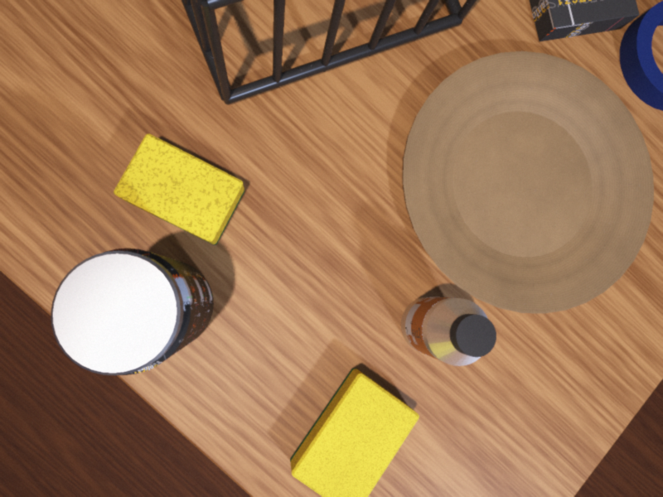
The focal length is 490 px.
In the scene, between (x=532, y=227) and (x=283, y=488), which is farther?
(x=532, y=227)

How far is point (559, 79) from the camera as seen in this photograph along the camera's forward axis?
0.47m

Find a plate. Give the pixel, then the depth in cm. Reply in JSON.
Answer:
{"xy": [528, 182], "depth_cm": 47.4}

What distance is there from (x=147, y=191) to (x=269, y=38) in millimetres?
185

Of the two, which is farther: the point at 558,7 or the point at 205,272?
the point at 558,7

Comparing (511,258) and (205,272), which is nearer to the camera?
(205,272)

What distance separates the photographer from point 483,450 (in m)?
0.45

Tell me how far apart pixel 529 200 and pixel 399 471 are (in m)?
0.28

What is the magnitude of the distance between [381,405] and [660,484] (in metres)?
1.43

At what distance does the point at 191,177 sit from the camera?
40.3 centimetres

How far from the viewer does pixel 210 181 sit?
405 mm

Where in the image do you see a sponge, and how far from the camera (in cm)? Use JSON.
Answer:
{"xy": [180, 189], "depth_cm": 40.2}

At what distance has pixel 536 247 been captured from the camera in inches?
18.51

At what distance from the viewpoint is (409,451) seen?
17.45 inches

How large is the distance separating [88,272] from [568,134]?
1.447 feet

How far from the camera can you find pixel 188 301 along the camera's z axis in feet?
0.99

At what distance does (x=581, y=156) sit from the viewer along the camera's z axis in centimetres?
48.4

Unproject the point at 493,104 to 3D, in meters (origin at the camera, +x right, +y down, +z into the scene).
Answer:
(0.155, -0.138, 0.473)

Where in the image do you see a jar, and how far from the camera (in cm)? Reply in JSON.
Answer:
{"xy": [129, 311], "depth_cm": 27.8}

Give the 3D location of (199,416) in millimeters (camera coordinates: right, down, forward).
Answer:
(-113, 144, 423)
